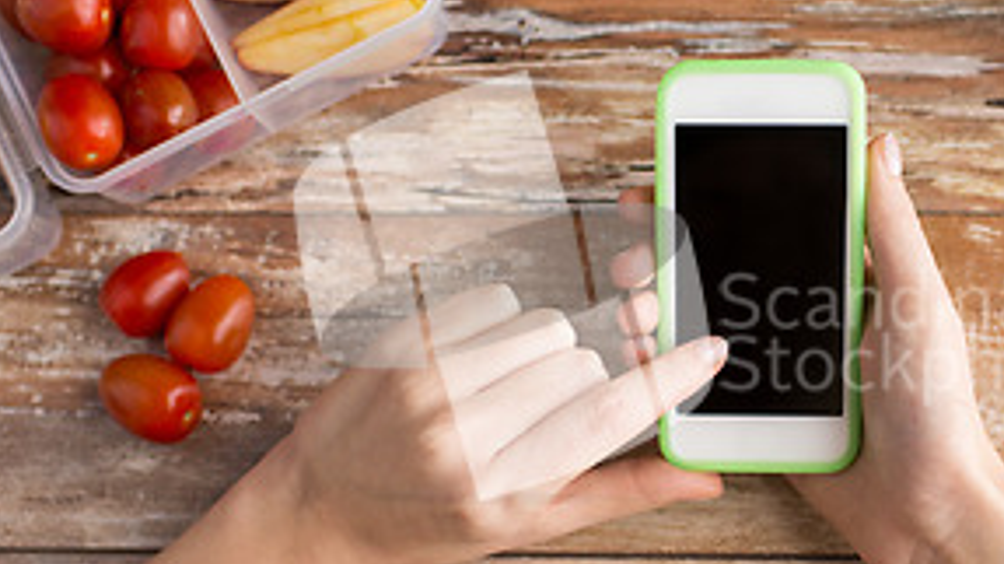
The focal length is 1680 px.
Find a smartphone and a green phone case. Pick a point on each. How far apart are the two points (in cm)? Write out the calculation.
Smartphone: at (764, 257), depth ≈ 52.0 cm
Green phone case: at (851, 253), depth ≈ 51.8 cm
Gap in the image plane ≈ 2.7 cm
Depth gap = 52.0 − 51.8 = 0.2 cm
Total distance = √(gap in the image plane² + depth gap²) = √(2.7² + 0.2²) = 2.7 cm
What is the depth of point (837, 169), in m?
0.520
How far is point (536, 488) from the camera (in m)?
0.508
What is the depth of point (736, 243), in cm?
52.0
